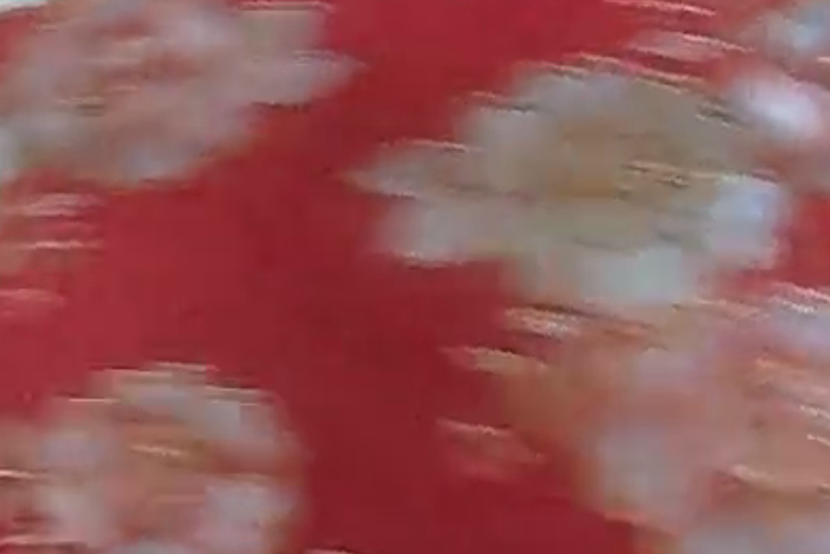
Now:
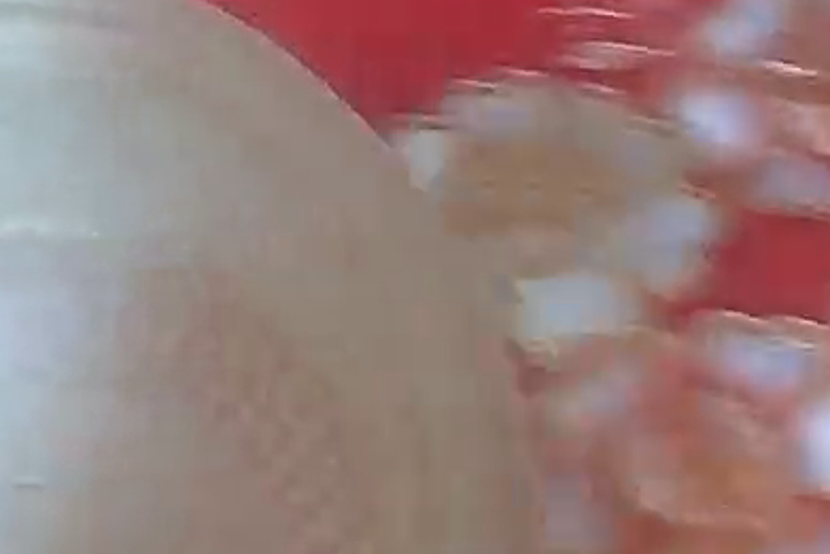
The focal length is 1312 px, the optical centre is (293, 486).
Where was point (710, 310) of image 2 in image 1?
[776, 285]
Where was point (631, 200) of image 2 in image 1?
[701, 180]
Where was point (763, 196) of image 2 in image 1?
[827, 182]
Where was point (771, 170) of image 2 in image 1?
out of view
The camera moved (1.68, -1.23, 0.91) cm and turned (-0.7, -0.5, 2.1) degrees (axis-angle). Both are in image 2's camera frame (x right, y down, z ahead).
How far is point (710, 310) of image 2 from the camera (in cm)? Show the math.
In image 1: (776, 285)
Lens distortion: too large to triangulate
Depth ~ 21.0 cm
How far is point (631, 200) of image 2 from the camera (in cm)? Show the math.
In image 1: (701, 180)
Lens distortion: too large to triangulate
Depth ~ 22.0 cm
